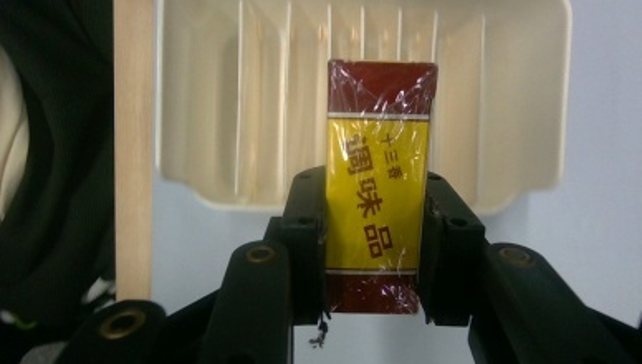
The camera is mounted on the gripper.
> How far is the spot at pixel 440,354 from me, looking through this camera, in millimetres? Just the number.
302
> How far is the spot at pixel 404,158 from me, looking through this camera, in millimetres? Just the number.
88
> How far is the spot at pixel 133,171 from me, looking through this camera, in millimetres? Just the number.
302
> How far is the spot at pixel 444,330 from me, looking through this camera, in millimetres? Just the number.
301
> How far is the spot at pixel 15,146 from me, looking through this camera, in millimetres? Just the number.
300
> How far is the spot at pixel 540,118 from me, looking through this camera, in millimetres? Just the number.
218
